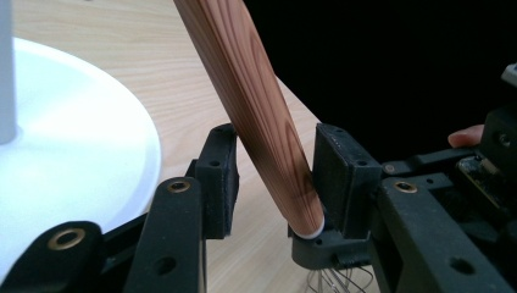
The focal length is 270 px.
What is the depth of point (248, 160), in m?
0.299
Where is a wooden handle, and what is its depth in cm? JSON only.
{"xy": [221, 29], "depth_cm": 7.1}
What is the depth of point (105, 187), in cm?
18.4
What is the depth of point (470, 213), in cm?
13.2
